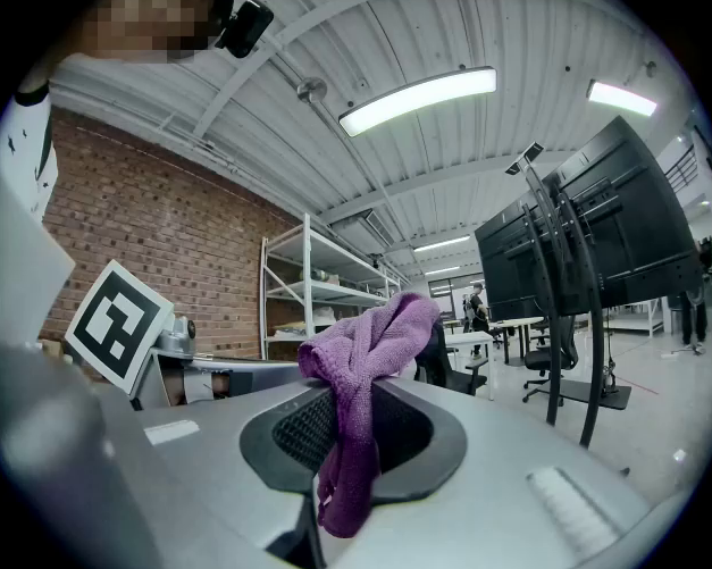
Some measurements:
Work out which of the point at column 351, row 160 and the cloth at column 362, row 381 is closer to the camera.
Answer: the cloth at column 362, row 381
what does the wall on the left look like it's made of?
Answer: Brick
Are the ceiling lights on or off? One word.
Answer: On
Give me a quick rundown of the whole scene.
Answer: Fisheye view of an indoor workspace, with a purple cloth hanging from the black gripper in the foreground. There's a printed square marker and white shelving on the left, and a big black display on a stand to the right. Desks, office chairs and a couple of people are further back.
